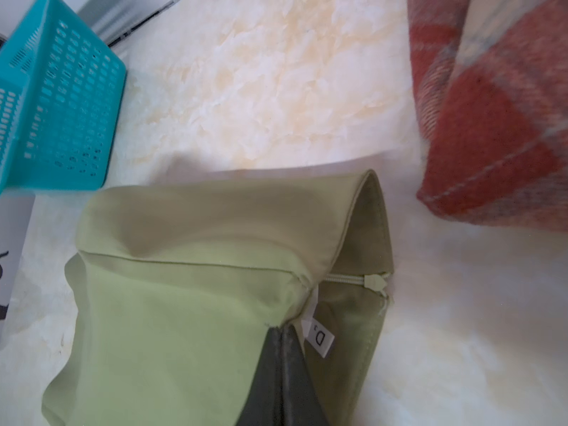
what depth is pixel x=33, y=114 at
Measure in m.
0.261

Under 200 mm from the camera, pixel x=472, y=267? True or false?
True.

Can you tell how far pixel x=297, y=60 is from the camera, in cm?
19.9

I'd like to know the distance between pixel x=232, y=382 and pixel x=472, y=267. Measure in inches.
5.1

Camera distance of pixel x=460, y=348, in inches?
4.8

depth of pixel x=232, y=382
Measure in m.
0.117

